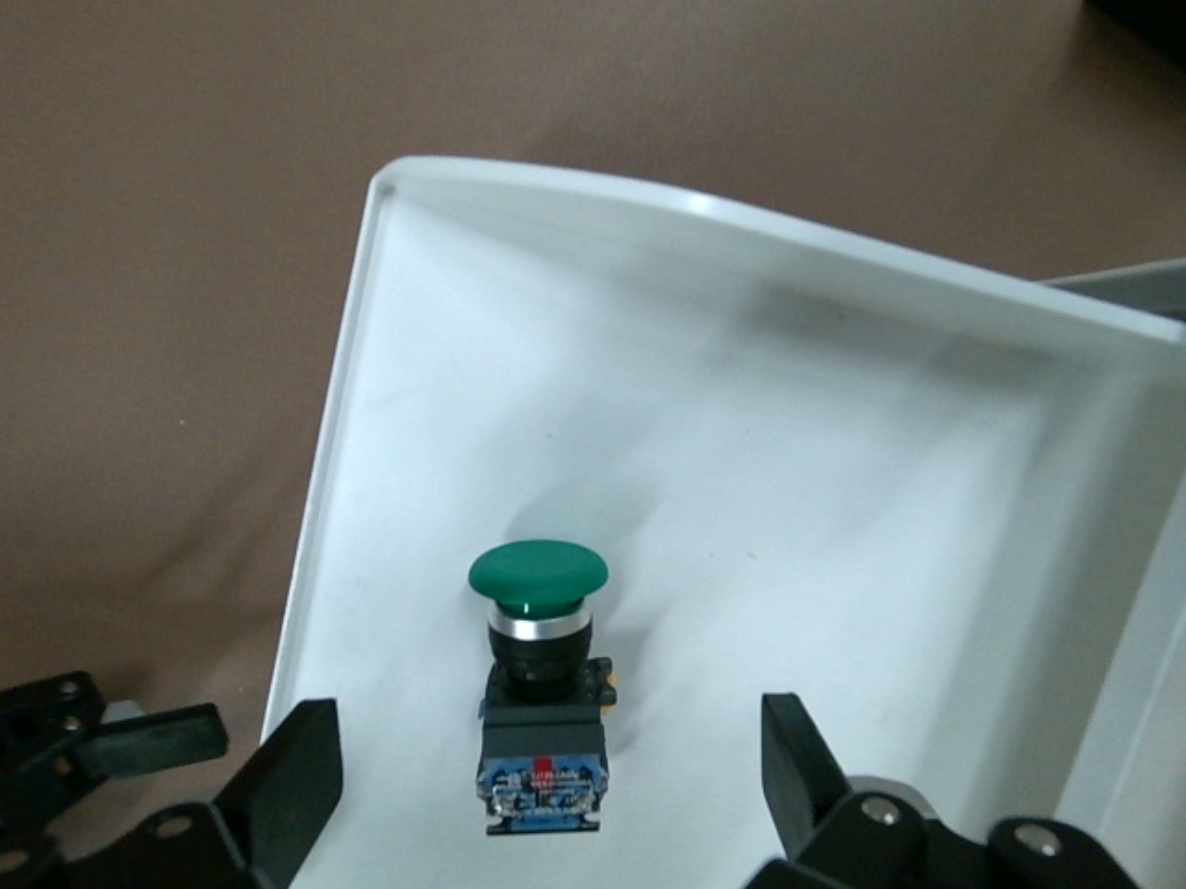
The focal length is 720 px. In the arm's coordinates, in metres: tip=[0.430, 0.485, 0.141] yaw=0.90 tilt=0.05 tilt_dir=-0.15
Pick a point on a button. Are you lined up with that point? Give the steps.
Button: at (543, 715)
Spot straight below the gripper: (553, 646)
Offset right in the image: about -0.003 m
Offset up in the image: about -0.020 m
Image right, in the arm's axes = (cos(yaw), sin(yaw)) = (cos(0.90), sin(0.90)) = (0.622, 0.783)
Image up, in the arm's axes = (-sin(yaw), cos(yaw)) = (-0.783, 0.622)
Move = offset right * image right + offset up * image up = -0.003 * (0.622, 0.783) + (-0.020) * (-0.783, 0.622) = (0.014, -0.015) m
Goal = tip + move = (0.430, 0.485) + (0.014, -0.015) = (0.444, 0.470) m
Length of the move = sqrt(0.014^2 + (-0.015)^2) = 0.021 m
Lined up (within 0.02 m)? 0.021 >= 0.02, so no
